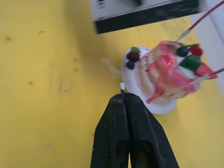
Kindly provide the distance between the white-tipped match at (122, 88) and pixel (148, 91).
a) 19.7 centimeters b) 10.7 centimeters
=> b
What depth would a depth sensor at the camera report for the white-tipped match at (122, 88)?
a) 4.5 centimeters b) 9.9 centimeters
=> b
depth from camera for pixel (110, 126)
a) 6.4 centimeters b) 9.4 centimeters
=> a
